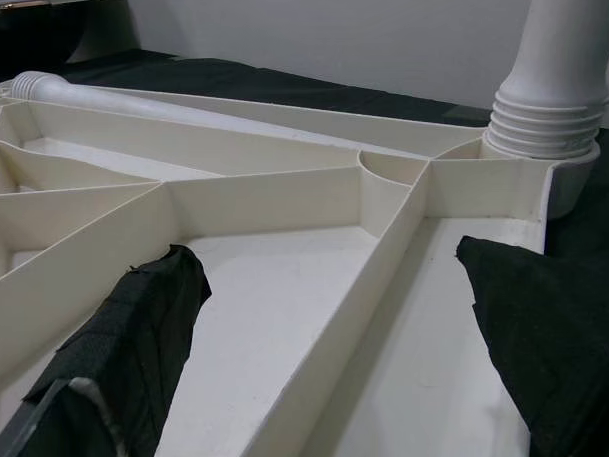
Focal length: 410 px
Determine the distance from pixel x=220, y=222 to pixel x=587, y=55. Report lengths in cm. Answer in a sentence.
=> Going straight from pixel x=220, y=222 to pixel x=587, y=55 covers 20.4 cm.
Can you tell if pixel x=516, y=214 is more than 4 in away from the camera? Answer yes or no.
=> Yes.
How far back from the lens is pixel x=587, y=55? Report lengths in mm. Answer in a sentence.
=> Seen from the camera, pixel x=587, y=55 lies at a depth of 195 mm.
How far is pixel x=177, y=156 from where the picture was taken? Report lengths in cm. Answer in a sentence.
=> Seen from the camera, pixel x=177, y=156 lies at a depth of 32.1 cm.
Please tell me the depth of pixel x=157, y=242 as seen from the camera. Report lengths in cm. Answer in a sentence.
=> Relative to the camera, pixel x=157, y=242 sits at a depth of 23.2 cm.
